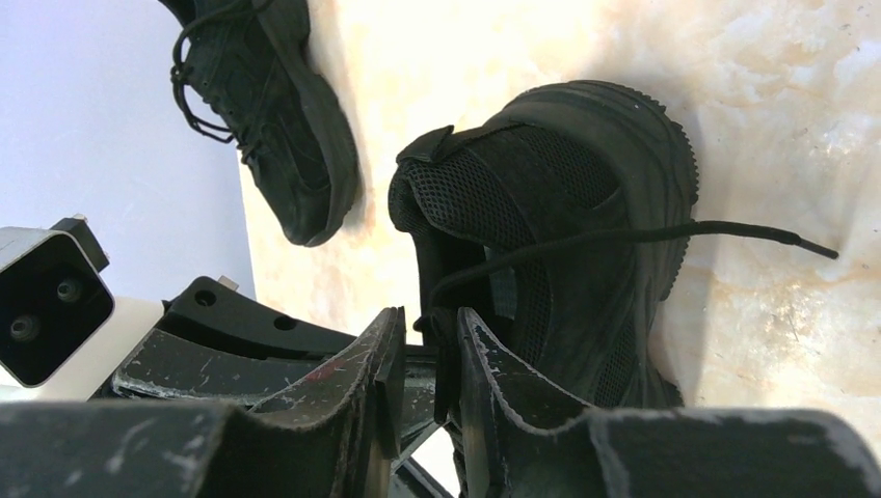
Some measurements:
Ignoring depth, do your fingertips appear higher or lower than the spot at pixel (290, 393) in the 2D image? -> higher
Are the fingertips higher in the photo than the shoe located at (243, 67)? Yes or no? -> no
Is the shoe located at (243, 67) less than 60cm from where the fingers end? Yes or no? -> yes
